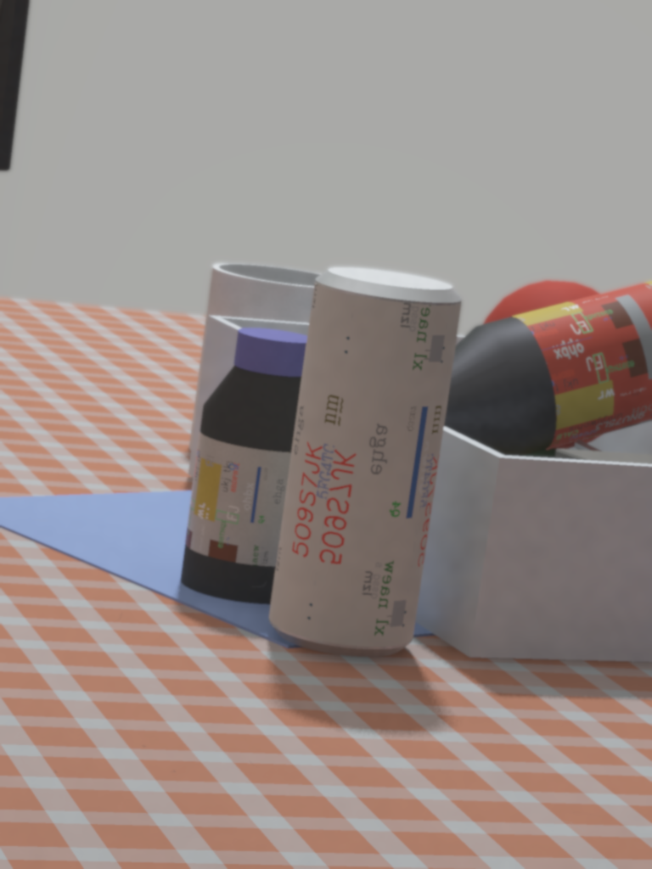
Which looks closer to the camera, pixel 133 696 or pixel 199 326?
pixel 133 696

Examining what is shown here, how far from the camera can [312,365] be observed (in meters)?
0.97

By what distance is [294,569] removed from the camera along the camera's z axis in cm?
98.0

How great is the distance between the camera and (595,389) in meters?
1.12

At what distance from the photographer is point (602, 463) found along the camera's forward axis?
1.01 m

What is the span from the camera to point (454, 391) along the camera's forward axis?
1114mm

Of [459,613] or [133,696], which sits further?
[459,613]

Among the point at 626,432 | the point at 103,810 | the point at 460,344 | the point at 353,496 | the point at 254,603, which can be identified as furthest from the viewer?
the point at 626,432

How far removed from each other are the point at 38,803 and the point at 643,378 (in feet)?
1.41

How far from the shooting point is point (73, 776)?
31.56 inches

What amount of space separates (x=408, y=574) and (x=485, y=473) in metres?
0.05

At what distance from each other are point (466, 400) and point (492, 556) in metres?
0.13

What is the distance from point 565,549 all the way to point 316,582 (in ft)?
0.32

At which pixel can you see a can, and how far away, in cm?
[364, 461], 96.4 cm

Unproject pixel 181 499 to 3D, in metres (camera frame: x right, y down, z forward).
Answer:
(-0.064, 0.029, 1.213)

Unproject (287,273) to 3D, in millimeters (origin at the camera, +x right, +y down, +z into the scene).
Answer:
(-19, -80, 1366)

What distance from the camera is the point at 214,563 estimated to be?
103.9cm

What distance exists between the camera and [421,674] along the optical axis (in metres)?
0.97
